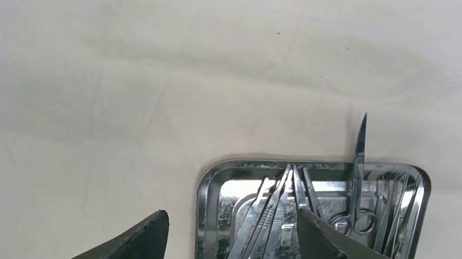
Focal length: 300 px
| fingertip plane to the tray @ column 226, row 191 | 8.9 cm. |
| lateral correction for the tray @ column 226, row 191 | 1.3 cm to the left. |
